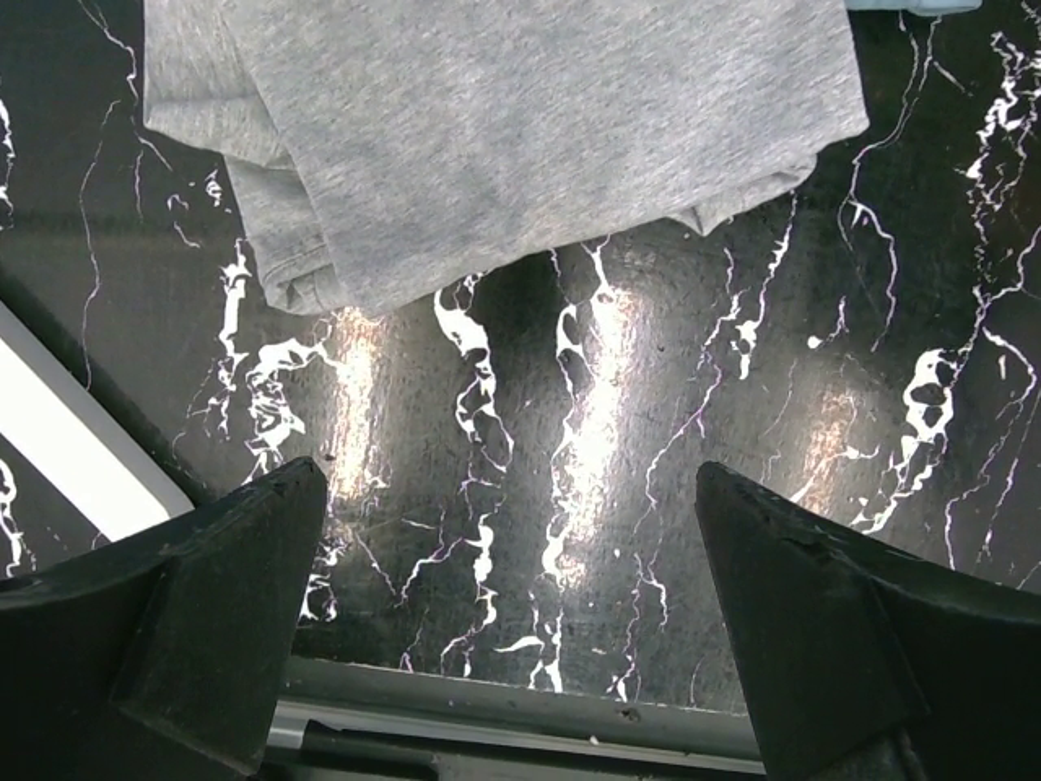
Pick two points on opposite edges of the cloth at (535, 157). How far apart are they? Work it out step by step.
Physical size ≈ 23.0 cm
Endpoints: (225, 157), (814, 157)
Apparent size = 814 − 225 = 589 px
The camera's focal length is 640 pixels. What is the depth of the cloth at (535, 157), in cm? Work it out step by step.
Distance = focal length × physical size ÷ apparent size = 640 × 23.0 ÷ 589 = 25.0 cm
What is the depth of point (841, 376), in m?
0.288
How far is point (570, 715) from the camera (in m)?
0.342
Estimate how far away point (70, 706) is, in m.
0.064
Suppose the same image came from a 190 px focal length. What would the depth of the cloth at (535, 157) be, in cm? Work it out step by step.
Distance = focal length × physical size ÷ apparent size = 190 × 23.0 ÷ 589 = 7.4 cm
